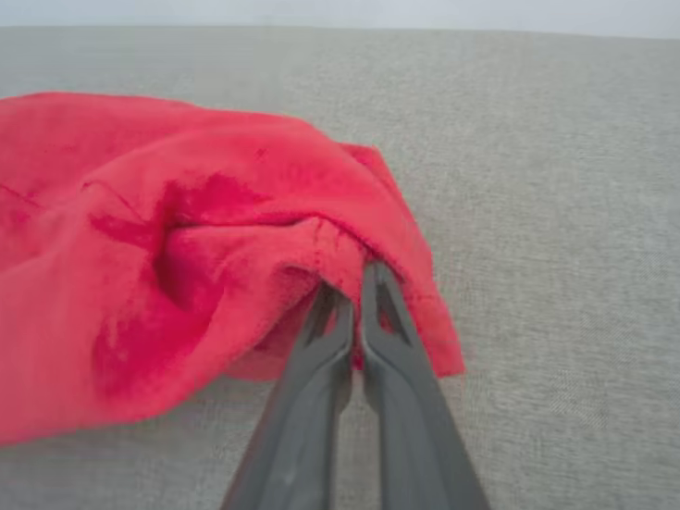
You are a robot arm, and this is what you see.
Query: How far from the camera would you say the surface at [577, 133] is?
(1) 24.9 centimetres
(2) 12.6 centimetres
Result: (1) 24.9 centimetres
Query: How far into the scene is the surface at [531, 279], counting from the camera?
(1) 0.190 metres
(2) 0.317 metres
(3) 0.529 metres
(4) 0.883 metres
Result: (1) 0.190 metres
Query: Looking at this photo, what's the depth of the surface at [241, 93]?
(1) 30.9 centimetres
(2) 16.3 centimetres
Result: (1) 30.9 centimetres
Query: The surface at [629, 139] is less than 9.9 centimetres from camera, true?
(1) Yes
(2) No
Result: (2) No
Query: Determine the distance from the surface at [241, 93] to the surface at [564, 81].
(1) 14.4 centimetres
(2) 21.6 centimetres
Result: (2) 21.6 centimetres
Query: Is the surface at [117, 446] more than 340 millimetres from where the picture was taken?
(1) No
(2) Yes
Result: (1) No
